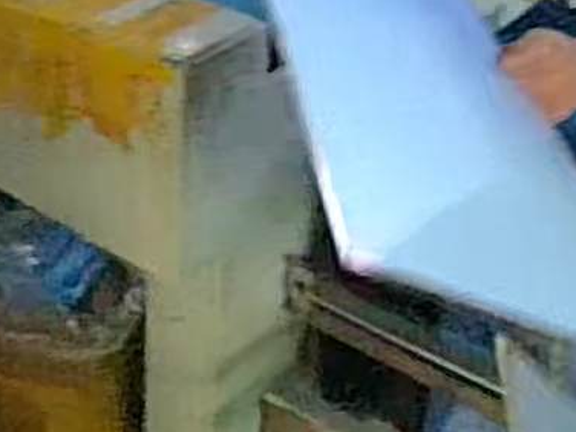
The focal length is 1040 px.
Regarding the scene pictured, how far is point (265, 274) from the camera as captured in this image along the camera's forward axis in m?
1.349

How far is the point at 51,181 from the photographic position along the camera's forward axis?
1305 millimetres

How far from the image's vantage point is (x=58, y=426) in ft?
4.697

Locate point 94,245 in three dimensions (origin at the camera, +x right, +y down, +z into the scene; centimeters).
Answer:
(-25.1, 3.9, 132.8)

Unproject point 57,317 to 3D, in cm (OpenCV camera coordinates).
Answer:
(-30.7, 13.6, 136.0)

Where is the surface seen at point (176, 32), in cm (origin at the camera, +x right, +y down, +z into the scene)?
(-12.0, -19.8, 110.6)

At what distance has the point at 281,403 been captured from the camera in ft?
4.845

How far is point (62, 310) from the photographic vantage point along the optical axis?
1.354 meters

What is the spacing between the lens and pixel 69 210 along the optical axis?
51.84 inches

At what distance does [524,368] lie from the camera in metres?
0.847

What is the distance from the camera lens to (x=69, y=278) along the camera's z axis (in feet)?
4.418

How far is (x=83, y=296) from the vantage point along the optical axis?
1.352m
